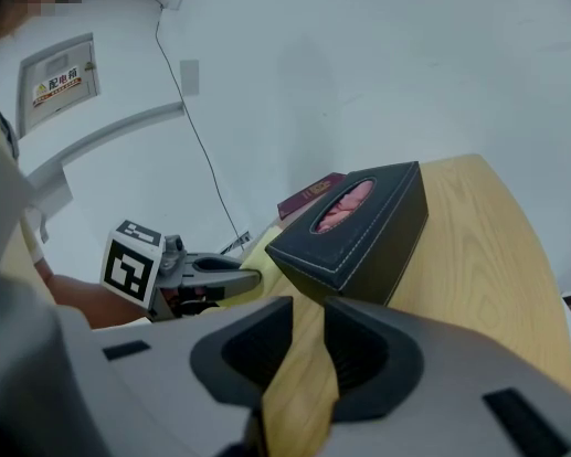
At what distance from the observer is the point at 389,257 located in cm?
14.8

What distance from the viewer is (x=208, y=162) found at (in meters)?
0.844

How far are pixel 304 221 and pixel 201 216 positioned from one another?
0.800 meters

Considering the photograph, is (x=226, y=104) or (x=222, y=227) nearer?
(x=226, y=104)

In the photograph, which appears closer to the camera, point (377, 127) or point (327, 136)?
point (377, 127)

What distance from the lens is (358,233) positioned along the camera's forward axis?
0.140 meters

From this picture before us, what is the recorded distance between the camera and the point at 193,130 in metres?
0.767

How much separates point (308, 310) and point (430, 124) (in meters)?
0.493

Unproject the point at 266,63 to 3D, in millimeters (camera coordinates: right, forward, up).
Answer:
(-85, 433, 576)

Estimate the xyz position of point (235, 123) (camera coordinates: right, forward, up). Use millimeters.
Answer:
(-241, 680, 481)

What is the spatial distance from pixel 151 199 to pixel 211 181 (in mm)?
316

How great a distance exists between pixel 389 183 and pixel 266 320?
0.618ft

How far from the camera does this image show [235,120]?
67.1 centimetres

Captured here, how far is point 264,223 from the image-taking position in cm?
98.1

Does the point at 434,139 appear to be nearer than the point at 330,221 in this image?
No

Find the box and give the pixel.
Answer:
(357, 229)

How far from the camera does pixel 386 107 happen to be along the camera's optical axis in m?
0.321

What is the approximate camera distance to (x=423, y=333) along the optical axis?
0.050 m
